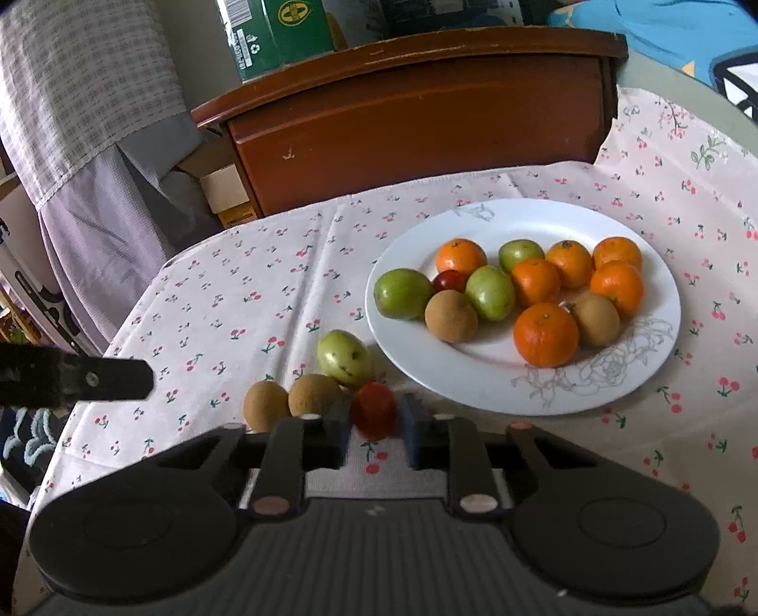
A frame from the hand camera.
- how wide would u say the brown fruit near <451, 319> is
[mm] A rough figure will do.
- 27 mm
